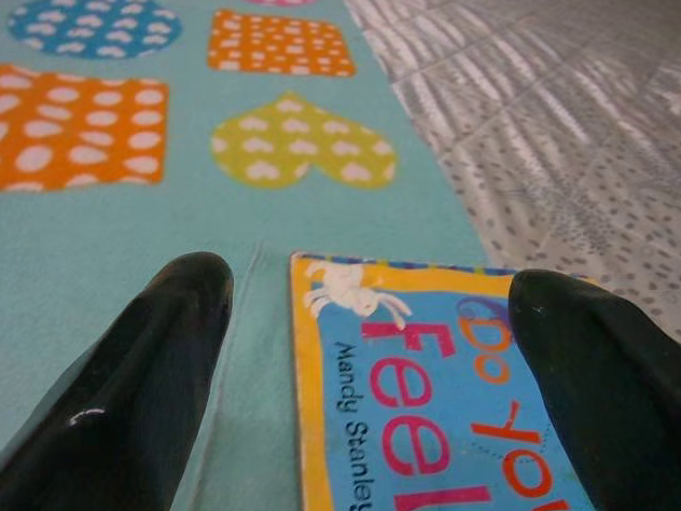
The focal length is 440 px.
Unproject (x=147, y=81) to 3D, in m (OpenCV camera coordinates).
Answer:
(-0.146, -0.132, 0.331)

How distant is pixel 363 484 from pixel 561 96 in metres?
0.466

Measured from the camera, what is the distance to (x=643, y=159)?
401 mm

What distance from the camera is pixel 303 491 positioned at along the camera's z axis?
0.143 m

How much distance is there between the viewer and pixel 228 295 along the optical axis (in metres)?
0.100

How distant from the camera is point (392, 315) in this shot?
0.205 metres

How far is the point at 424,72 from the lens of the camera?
1.447 feet

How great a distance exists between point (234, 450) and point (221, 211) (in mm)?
135

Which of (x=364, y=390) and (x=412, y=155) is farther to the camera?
(x=412, y=155)

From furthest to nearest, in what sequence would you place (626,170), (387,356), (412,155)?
(626,170) → (412,155) → (387,356)

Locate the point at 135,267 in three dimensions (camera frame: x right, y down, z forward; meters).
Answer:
(-0.096, 0.006, 0.206)

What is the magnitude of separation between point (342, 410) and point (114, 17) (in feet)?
1.351

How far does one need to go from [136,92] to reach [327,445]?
28.7 centimetres

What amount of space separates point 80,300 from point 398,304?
0.142 meters

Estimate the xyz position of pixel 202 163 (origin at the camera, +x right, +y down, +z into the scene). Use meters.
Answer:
(-0.086, -0.058, 0.273)

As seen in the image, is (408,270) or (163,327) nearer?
(163,327)

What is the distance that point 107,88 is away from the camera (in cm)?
31.4

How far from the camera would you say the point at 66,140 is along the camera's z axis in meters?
0.263

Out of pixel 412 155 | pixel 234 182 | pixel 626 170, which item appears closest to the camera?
pixel 234 182

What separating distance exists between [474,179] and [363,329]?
0.180 metres

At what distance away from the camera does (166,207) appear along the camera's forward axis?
23.9 cm

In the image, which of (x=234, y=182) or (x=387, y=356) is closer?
(x=387, y=356)

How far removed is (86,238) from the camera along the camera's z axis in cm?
21.3
